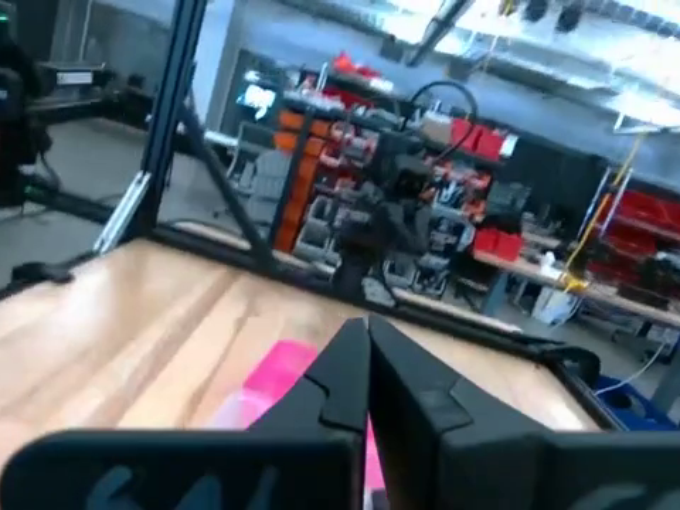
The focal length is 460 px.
Query: How far does the spot at (27, 395) lie from the point of view of this shot? Answer in cm. Answer in a sentence.
Result: From the viewpoint of this photo, the spot at (27, 395) is 33.7 centimetres away.
Query: Measure the spot at (381, 34) to the spot at (27, 395), straight line. Answer in cm. Answer in a sentence.
Result: The segment joining the spot at (381, 34) and the spot at (27, 395) has a length of 451.5 centimetres.
Query: Check whether the spot at (77, 167) lies at a greater depth than the spot at (387, 174). Write 1 for yes and 0 for no.
Result: 1
Query: Could you tell me how far apart the spot at (387, 174) and the spot at (126, 282) really are? Answer in cm. Answer in a sentence.
Result: The direct distance between the spot at (387, 174) and the spot at (126, 282) works out to 37.2 centimetres.
Query: Range to the spot at (126, 282)? Answer in cm. Answer in a sentence.
Result: From where the picture was taken, the spot at (126, 282) is about 57.5 centimetres away.
